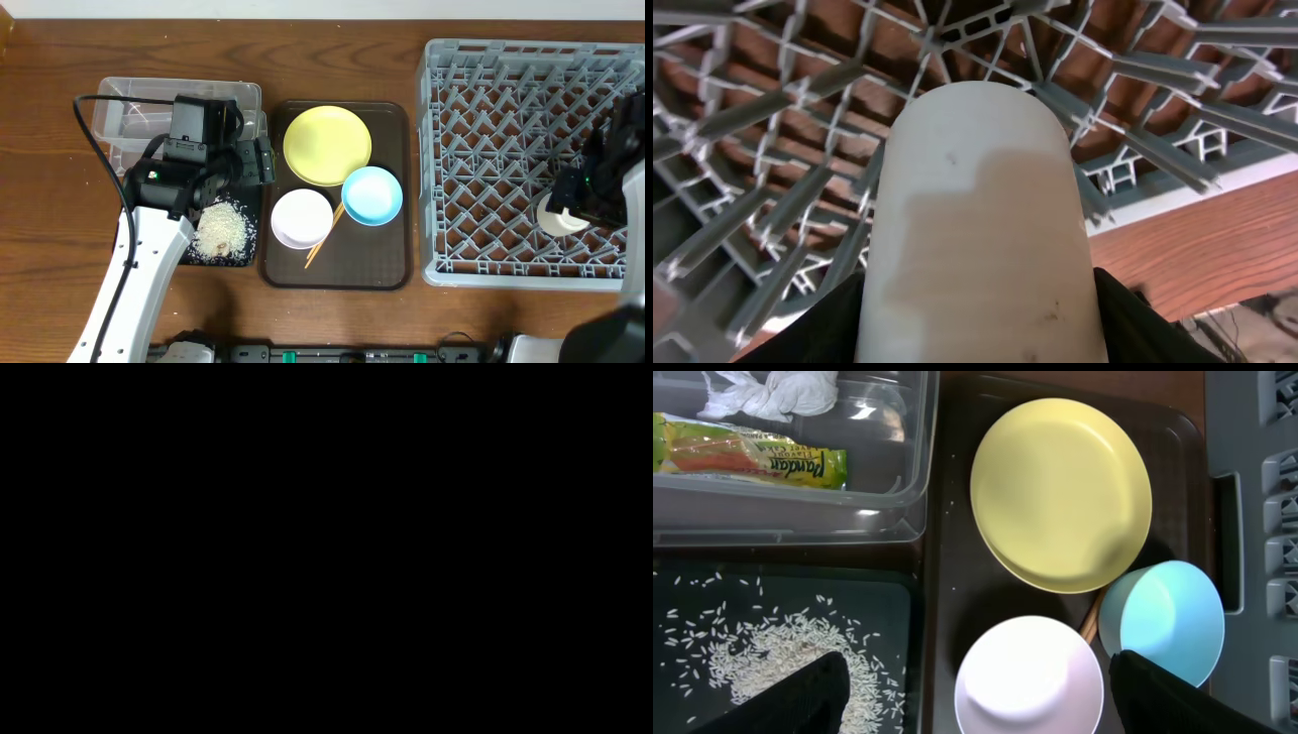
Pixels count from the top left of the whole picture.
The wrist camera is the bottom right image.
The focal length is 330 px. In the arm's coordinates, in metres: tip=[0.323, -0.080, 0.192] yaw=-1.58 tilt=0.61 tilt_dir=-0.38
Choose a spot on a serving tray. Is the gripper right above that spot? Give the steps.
Serving tray: at (955, 573)
Spot straight below the gripper: (920, 614)
Offset right in the image ≈ 0.031 m
Offset up in the image ≈ 0.037 m
Image right, in the arm's axes = (cos(yaw), sin(yaw)) = (cos(-1.58), sin(-1.58)) = (-0.009, -1.000)
Image up, in the arm's axes = (-sin(yaw), cos(yaw)) = (1.000, -0.009)
Move = offset right × image right + offset up × image up = 0.031 × (-0.009, -1.000) + 0.037 × (1.000, -0.009) = (0.037, -0.031) m
New position = tip + move = (0.323, -0.080) + (0.037, -0.031) = (0.360, -0.111) m
Length of the move = √(0.037² + (-0.031)²) = 0.048 m
Lined up (within 0.02 m)? 0.048 ≥ 0.02, so no
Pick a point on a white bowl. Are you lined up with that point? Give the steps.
White bowl: at (1028, 679)
Spot straight below the gripper: (920, 614)
Offset right in the image ≈ 0.100 m
Offset up in the image ≈ -0.059 m
Image right, in the arm's axes = (cos(yaw), sin(yaw)) = (cos(-1.58), sin(-1.58)) = (-0.009, -1.000)
Image up, in the arm's axes = (-sin(yaw), cos(yaw)) = (1.000, -0.009)
Move = offset right × image right + offset up × image up = 0.100 × (-0.009, -1.000) + (-0.059) × (1.000, -0.009) = (-0.060, -0.099) m
New position = tip + move = (0.323, -0.080) + (-0.060, -0.099) = (0.263, -0.179) m
Length of the move = √((-0.060)² + (-0.099)²) = 0.116 m
Lined up (within 0.02 m)? 0.116 ≥ 0.02, so no
